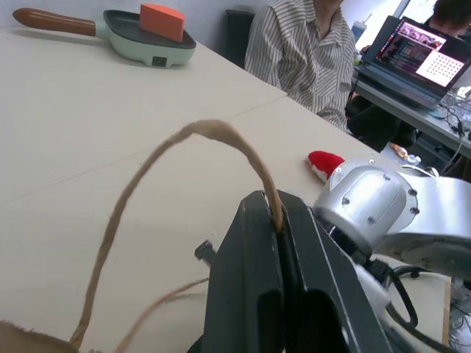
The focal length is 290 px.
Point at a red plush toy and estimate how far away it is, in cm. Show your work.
Position in the image: (322, 162)
Edges: (314, 171), (330, 153)
Size in pixels = √((330 - 314)² + (171 - 153)²) = 24 px
Physical size ≈ 3.8 cm
Depth = focal length · physical size / size in pixels = 290 · 3.8 / 24 = 45.9 cm
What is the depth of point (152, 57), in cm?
56.9
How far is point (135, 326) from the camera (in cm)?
21.4
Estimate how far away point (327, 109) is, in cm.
106.0
